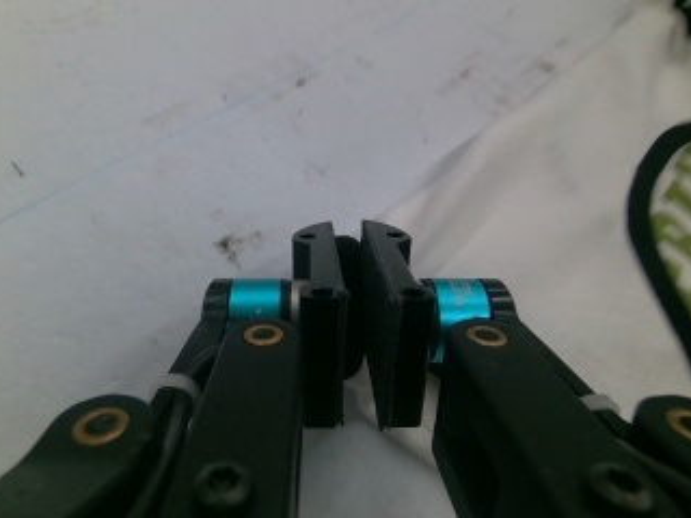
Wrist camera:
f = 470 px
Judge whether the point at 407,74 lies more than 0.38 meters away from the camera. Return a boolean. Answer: False
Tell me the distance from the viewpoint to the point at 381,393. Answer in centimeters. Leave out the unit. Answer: 9
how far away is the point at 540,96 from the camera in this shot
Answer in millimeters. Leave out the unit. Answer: 208
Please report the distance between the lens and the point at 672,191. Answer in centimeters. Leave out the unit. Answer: 19
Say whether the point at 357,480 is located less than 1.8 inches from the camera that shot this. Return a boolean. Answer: False
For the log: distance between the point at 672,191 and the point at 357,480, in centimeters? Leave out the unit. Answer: 17
